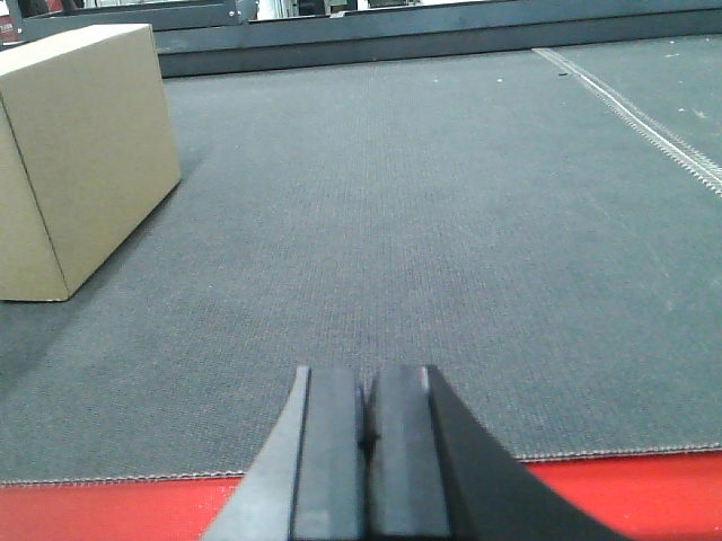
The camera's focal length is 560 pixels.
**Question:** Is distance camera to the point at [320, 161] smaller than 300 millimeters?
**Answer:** no

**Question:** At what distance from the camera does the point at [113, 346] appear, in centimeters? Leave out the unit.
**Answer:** 34.1

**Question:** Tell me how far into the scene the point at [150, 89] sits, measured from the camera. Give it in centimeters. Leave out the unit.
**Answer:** 51.2

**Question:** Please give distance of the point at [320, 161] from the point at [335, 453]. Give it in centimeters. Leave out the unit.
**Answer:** 51.2

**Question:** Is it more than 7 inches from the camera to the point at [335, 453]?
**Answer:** no

